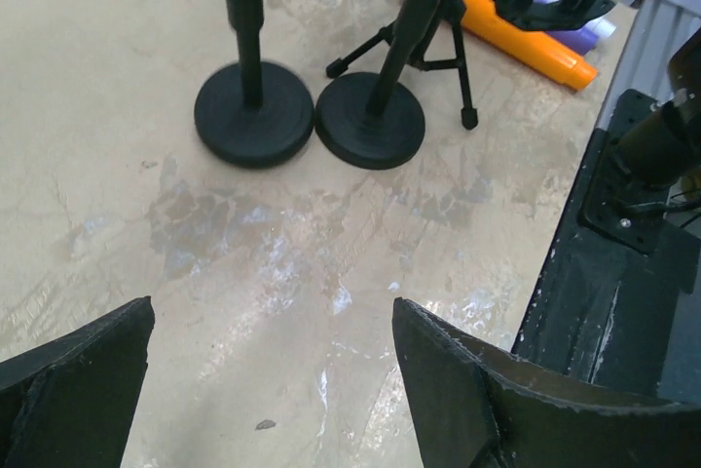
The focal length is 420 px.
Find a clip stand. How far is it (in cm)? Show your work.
Location: (255, 104)
Opposite edges: (217, 72), (312, 102)
Size in pixels = √((312 − 217)² + (102 − 72)²) = 100 px
Actual size ≈ 9.4 cm
Distance from the camera = focal length × actual size ÷ size in pixels = 420 × 9.4 ÷ 100 = 39.5 cm
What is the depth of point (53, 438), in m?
0.084
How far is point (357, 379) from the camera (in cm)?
32.0
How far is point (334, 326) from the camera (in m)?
0.334
